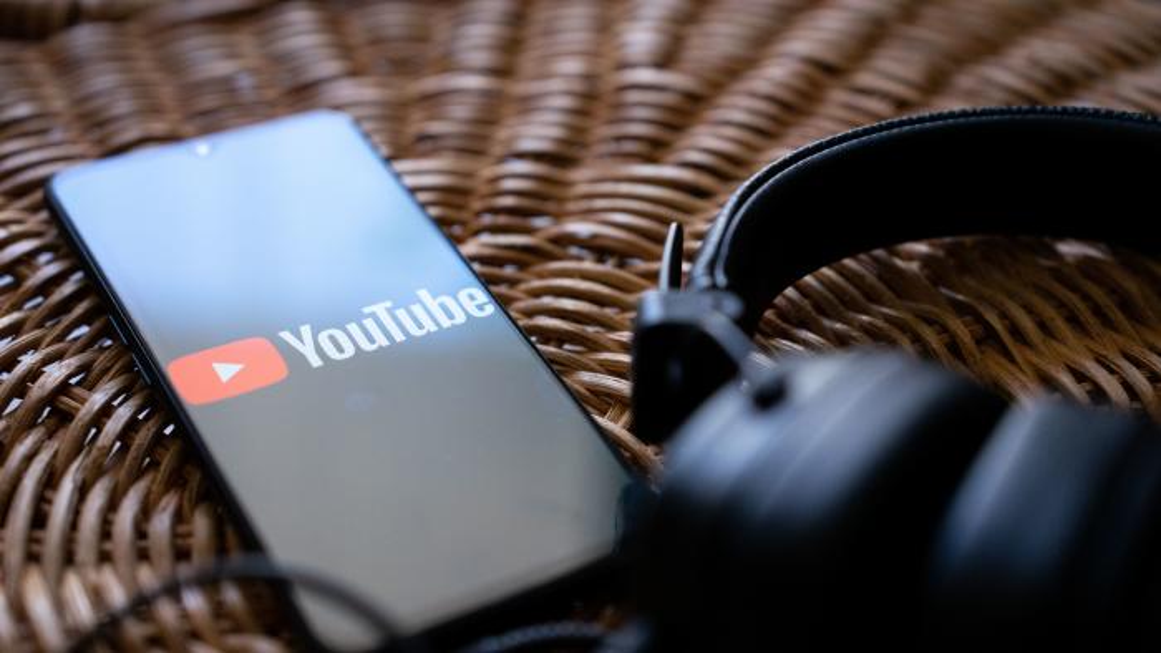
1. For a 5 cm opening, is the smartphone seen at (345, 370) narrow enough?
No.
2. At what distance from the camera does the smartphone seen at (345, 370) appear, in cm?
That's 48.6 cm.
